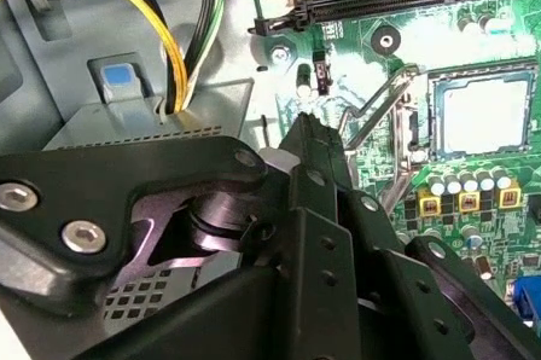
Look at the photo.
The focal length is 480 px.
Dragging a cursor across the photo from the right edge to the left edge, which would it pass first, the thin metal socket lever at pixel [377, 115] or the cpu at pixel [484, 117]?
=> the cpu
Measured horizontally, which is nearer the right border of the photo: the thin metal socket lever at pixel [377, 115] or the cpu at pixel [484, 117]?
=> the cpu
